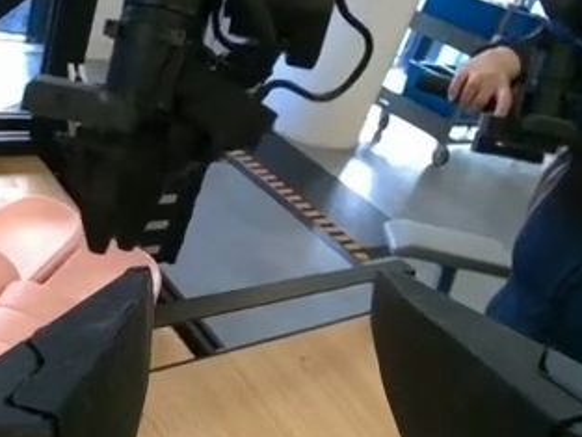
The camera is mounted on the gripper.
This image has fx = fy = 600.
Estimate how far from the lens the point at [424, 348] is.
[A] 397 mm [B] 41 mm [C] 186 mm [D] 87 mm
D
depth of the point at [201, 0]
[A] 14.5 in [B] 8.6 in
A
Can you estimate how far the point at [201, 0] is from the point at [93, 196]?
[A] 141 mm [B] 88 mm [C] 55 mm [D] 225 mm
A
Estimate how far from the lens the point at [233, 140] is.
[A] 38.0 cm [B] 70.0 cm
A
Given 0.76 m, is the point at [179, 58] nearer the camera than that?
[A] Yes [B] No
A
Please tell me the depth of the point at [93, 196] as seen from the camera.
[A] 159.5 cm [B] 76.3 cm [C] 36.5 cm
C
